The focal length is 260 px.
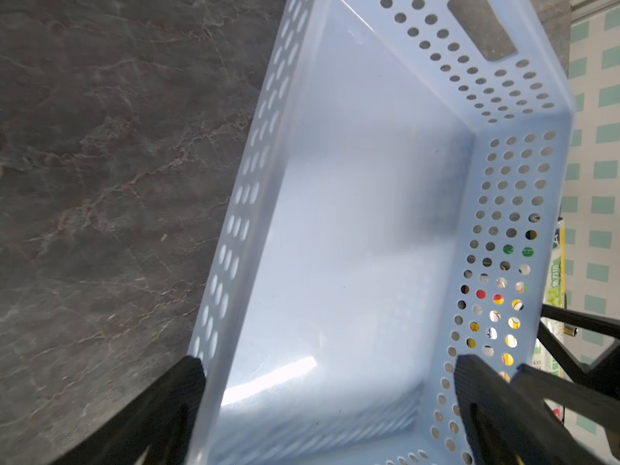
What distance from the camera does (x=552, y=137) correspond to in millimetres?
223

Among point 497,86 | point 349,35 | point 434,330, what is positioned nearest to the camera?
point 349,35

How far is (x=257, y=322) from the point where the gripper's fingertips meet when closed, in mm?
86

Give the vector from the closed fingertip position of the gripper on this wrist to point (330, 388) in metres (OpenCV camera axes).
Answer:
(0.011, 0.067, 0.112)

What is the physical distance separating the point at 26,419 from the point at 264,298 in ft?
0.372

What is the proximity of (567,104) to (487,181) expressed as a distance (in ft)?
0.271

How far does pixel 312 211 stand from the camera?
182 millimetres

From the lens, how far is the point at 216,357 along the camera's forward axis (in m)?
0.091

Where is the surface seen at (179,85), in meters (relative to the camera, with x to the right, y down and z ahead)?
(-0.068, -0.073, 0.140)

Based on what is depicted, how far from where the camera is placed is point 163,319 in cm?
14.7

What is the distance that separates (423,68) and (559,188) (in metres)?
0.155

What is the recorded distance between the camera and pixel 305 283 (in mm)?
186

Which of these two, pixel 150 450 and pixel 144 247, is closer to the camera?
pixel 150 450

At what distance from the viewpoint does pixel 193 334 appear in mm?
148

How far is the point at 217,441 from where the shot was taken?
16.9 cm

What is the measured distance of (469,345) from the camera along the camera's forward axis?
0.251 m

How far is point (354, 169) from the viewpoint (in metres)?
0.197

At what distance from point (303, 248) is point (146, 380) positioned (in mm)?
111

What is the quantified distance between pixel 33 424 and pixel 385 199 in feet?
0.766

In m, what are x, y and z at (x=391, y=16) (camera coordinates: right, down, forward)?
(0.058, -0.143, 0.177)

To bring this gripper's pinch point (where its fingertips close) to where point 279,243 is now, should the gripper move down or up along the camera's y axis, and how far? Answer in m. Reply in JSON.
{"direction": "up", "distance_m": 0.042}

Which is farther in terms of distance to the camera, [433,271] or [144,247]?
[433,271]

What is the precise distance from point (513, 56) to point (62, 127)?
28.3cm

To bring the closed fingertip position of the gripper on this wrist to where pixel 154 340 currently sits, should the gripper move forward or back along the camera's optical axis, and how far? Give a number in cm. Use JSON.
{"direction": "forward", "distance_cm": 5.0}

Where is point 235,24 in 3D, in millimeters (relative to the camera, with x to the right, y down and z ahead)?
(-43, -113, 150)

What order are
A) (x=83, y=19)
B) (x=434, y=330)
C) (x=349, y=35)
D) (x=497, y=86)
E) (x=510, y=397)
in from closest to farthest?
(x=510, y=397) < (x=83, y=19) < (x=349, y=35) < (x=497, y=86) < (x=434, y=330)

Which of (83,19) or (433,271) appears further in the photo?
(433,271)
